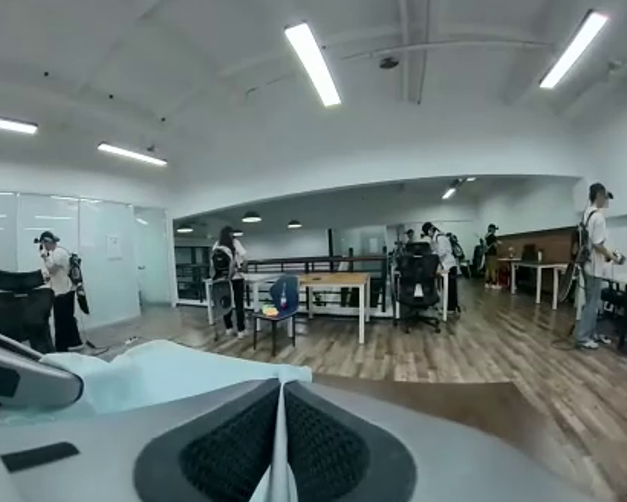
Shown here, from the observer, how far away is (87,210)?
2.990 meters

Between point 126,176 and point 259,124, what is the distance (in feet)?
9.350

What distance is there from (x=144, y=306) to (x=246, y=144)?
4.095m

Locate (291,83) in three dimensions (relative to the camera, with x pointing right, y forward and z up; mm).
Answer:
(-272, 3048, 2482)

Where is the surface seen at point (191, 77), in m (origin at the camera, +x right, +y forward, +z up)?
(-1.618, 2.594, 2.486)

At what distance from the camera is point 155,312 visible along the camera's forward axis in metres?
4.120

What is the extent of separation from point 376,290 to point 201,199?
401.4 centimetres

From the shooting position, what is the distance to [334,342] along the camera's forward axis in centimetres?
263.4

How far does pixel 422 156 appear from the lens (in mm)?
3336

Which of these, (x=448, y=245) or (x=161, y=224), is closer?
(x=448, y=245)

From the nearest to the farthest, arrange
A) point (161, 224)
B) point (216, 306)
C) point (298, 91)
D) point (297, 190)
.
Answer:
point (216, 306)
point (298, 91)
point (297, 190)
point (161, 224)

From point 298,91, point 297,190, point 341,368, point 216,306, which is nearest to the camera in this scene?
point 341,368

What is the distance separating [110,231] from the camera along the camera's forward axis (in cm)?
341.1

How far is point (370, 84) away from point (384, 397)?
3.879 m

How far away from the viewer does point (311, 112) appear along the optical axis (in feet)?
12.319

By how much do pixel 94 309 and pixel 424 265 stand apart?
5.287m

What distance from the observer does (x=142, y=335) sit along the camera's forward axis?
8.893ft

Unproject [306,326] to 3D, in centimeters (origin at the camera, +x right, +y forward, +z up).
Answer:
(-9.0, 326.5, -110.6)

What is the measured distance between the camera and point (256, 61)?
2557 millimetres

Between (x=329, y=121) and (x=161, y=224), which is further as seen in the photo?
(x=161, y=224)

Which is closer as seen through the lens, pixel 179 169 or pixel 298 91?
pixel 298 91

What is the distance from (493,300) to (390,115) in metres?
3.890

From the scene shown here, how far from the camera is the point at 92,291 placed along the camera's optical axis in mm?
2977
